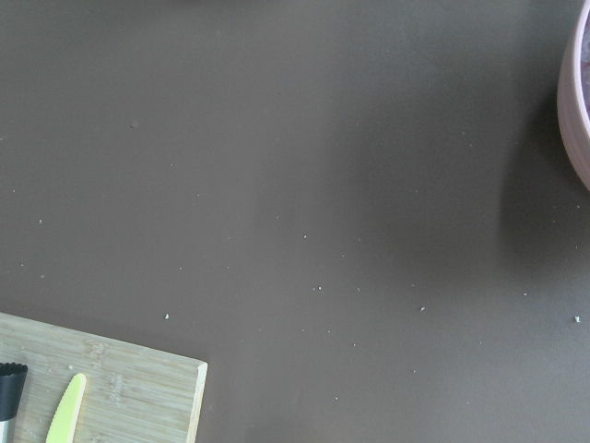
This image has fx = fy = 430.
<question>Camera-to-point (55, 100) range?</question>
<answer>about 14.8 inches</answer>
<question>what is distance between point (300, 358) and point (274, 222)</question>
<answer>about 4.0 inches</answer>
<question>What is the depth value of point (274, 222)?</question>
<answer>about 12.9 inches</answer>
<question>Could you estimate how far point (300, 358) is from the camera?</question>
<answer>about 12.3 inches</answer>
